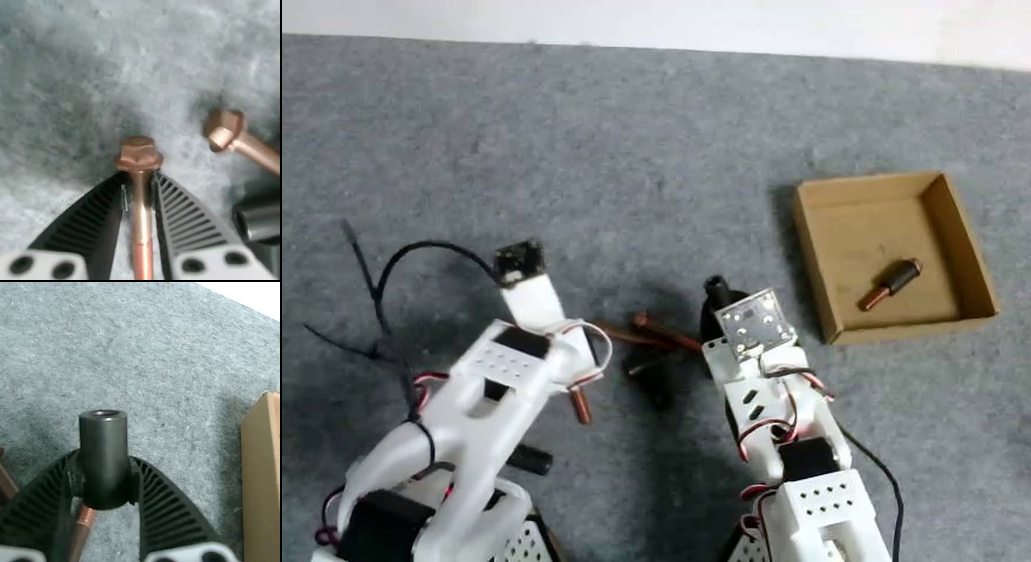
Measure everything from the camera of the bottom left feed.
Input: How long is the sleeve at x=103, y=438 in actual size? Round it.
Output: 4 cm
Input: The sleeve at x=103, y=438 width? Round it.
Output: 2 cm
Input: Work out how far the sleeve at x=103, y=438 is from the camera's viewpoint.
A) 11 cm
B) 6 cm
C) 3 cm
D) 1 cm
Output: A
